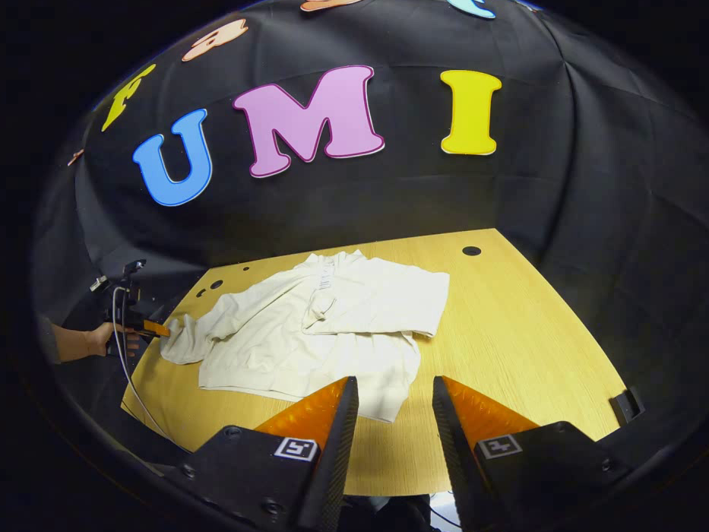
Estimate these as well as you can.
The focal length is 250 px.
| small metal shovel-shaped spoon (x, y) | Not visible |
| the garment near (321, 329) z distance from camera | 0.49 m |
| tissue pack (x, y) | Not in frame |
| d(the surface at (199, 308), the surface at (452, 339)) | 0.75 m |
